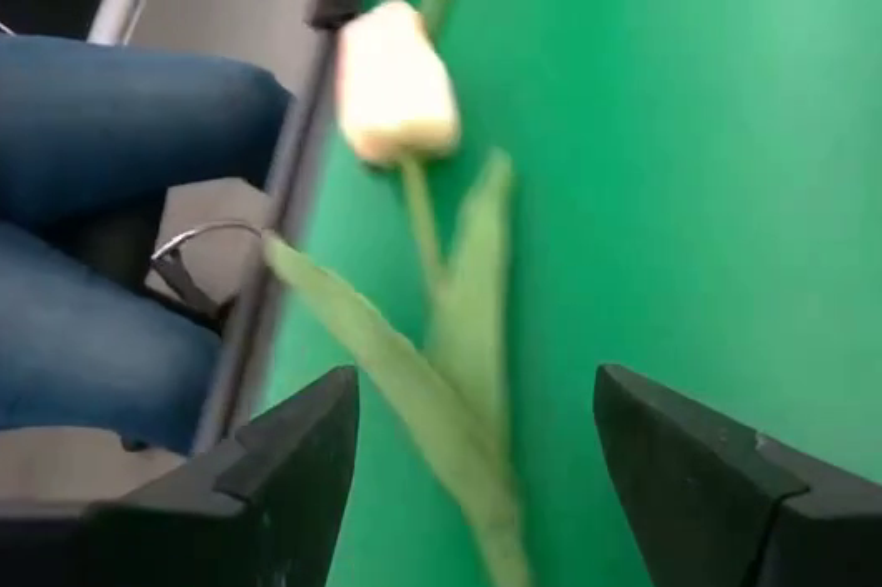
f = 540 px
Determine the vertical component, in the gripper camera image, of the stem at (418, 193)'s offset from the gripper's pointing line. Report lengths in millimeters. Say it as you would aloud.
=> twenty-seven millimetres up
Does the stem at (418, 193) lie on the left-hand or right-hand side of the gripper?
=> left
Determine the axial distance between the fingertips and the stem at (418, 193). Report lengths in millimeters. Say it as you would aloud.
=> seventy-two millimetres
